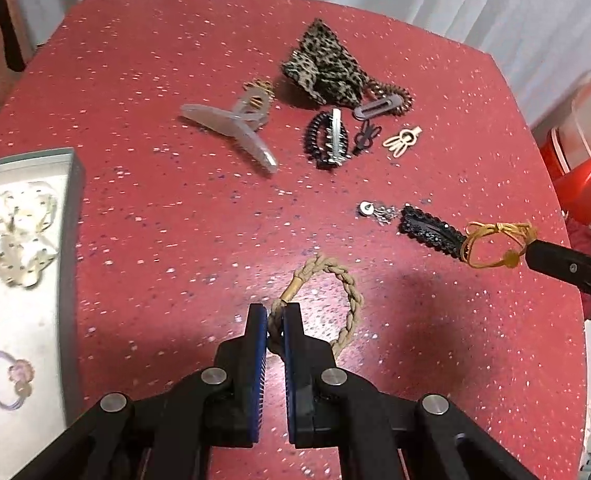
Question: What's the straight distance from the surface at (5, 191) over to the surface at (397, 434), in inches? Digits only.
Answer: 12

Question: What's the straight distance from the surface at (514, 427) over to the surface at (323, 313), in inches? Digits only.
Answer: 10

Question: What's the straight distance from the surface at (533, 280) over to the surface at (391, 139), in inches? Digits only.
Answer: 9

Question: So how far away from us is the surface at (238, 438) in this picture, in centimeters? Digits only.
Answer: 7

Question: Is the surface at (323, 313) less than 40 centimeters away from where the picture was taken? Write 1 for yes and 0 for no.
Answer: 1

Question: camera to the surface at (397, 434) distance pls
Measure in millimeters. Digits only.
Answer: 66

